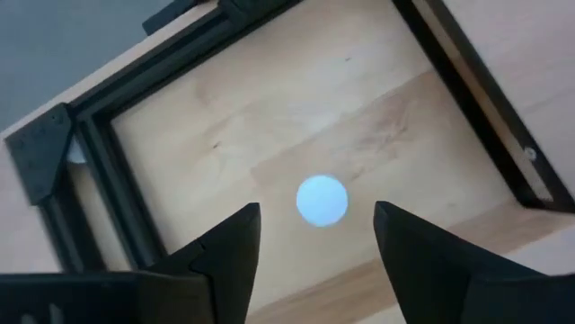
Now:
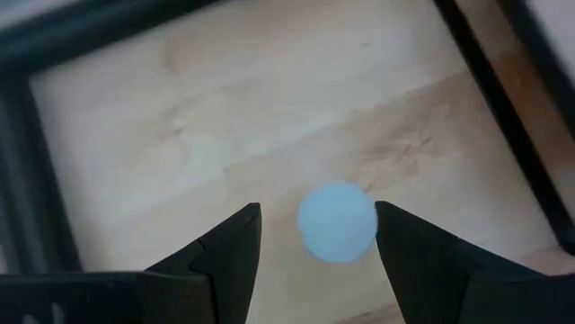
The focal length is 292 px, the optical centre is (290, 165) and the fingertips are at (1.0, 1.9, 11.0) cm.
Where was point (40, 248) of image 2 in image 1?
[139, 236]
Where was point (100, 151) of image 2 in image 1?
[164, 165]
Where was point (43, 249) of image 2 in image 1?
[141, 236]
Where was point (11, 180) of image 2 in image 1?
[114, 191]
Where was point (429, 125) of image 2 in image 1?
[404, 118]
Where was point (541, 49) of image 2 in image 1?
[470, 56]
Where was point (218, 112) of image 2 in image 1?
[242, 127]
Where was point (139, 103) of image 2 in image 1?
[186, 128]
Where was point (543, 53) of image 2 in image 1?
[472, 59]
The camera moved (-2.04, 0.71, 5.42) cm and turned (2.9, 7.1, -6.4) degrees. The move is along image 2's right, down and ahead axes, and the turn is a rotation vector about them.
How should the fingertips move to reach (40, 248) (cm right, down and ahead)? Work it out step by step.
Same point in image 1: (139, 236)
Lens distortion: small
With the camera's turn undone = (139, 236) rotated by (-2.9, -7.1, 6.4) degrees = (79, 237)
Shift in x = 79 − 40 = 39 px
Pixels from centre = 79 − 290 = -211 px
Depth = (focal length × move right − pixels from centre × move ahead) / shift = (292 × (-2.04) − (-211) × 5.42) / 39 = (-595.68 − (-1143.62)) / 39 = 547.94 / 39 = 14.0 cm
Right of the camera = (x − centre x) × depth / focal length = (40 − 290) × 14.0 / 292 = -12.0 cm
Down from the camera = (y − centre y) × depth / focal length = (248 − 165) × 14.0 / 292 = 4.0 cm
From the fingertips = (right, down, depth) − fingertips = (-12.0, 4.0, 14.0) − (1.0, 1.9, 11.0) = (-13.0, 2.1, 3.0) cm
If I closed now, would that point be between the fingertips? no
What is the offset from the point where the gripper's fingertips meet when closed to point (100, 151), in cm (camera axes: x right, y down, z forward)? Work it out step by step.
Same point in image 1: (164, 165)
Lens distortion: small, but the shift is too small to rely on once the turn is undone
Estimated depth ≈ 16.7 cm
Right of the camera = (x − centre x) × depth / focal length = (100 − 290) × 16.7 / 292 = -10.9 cm
Down from the camera = (y − centre y) × depth / focal length = (151 − 165) × 16.7 / 292 = -0.8 cm
From the fingertips = (right, down, depth) − fingertips = (-10.9, -0.8, 16.7) − (1.0, 1.9, 11.0) = (-11.9, -2.7, 5.7) cm
If I closed now, would that point be between the fingertips? no
